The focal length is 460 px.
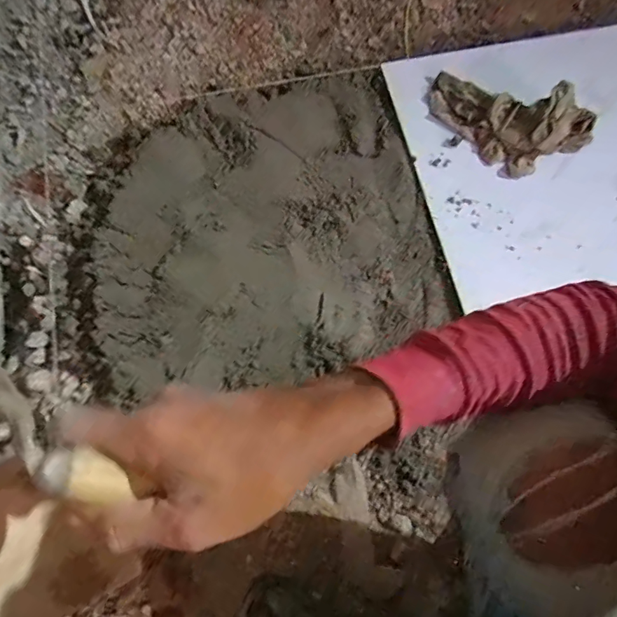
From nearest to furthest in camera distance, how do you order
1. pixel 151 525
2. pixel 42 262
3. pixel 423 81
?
pixel 151 525, pixel 42 262, pixel 423 81

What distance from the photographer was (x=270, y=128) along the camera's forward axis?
0.831 m

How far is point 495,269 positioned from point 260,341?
0.393 meters

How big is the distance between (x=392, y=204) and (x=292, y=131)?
23.0 centimetres

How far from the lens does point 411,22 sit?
97.7 centimetres

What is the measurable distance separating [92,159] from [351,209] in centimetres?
50.1

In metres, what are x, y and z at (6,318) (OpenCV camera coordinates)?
(-0.517, 0.017, 0.784)

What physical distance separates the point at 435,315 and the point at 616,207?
1.149 feet

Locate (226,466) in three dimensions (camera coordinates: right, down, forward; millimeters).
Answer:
(-39, 76, 219)

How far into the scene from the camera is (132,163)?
79.6 cm

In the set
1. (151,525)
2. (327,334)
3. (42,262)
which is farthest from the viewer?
(42,262)

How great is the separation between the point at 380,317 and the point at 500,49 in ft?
1.853

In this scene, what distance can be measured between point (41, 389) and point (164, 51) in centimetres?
68.4

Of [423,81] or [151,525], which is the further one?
[423,81]

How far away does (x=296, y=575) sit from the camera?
0.626 meters

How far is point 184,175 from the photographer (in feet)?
2.640

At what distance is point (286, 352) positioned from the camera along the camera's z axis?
69.0 centimetres

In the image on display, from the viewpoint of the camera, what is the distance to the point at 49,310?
2.437 ft

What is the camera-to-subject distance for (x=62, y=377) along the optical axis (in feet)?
2.376

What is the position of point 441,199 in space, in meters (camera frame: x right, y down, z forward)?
(0.224, -0.184, 0.770)

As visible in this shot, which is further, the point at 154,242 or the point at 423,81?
the point at 423,81

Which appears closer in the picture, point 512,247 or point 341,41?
point 512,247

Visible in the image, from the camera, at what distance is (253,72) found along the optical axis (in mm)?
913
